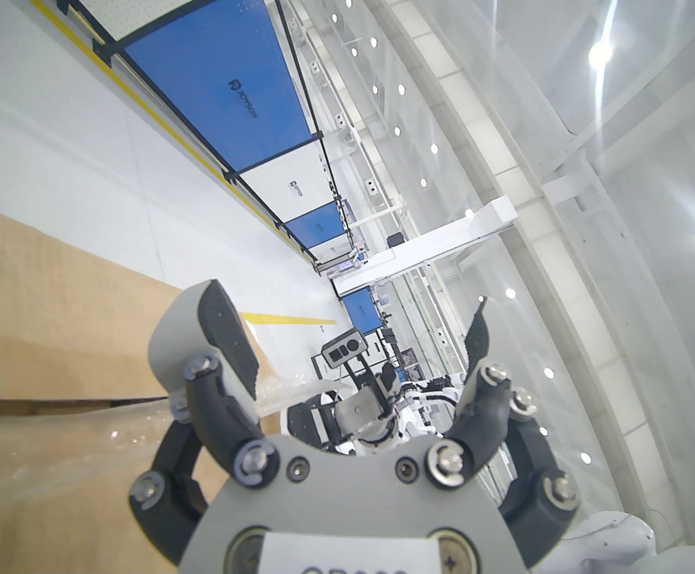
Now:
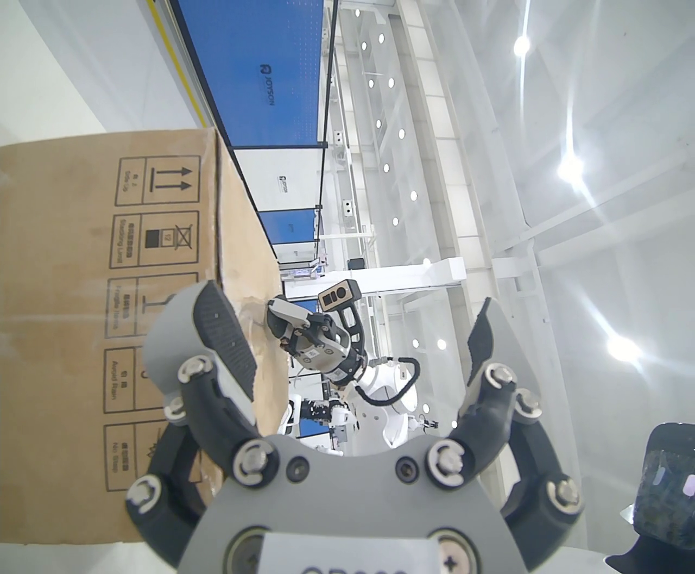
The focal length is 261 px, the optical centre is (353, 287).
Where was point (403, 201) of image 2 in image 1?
[425, 159]
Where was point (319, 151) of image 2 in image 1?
[316, 143]
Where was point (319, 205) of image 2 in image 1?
[337, 196]
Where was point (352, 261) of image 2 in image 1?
[390, 238]
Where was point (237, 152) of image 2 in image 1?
[242, 175]
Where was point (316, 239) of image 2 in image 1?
[347, 229]
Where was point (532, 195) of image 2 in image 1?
[567, 99]
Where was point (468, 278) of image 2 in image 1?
[520, 215]
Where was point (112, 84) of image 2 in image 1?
[100, 162]
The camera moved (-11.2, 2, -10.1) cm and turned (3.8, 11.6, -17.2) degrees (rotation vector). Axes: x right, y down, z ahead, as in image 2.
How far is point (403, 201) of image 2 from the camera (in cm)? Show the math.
Same point in image 1: (425, 159)
Lens distortion: small
With the camera's turn undone = (425, 159) rotated by (-3.8, -11.6, 17.2) degrees = (399, 202)
Shift in x = 399 - 403 = -4 px, too small to triangulate
Depth ~ 924.6 cm
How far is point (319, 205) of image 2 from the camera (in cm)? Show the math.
Same point in image 1: (337, 196)
Lens distortion: small
With the camera's turn undone = (337, 196) rotated by (-3.8, -11.6, 17.2) degrees = (310, 204)
Shift in x = 310 - 319 = -9 px, too small to triangulate
Depth ~ 400.8 cm
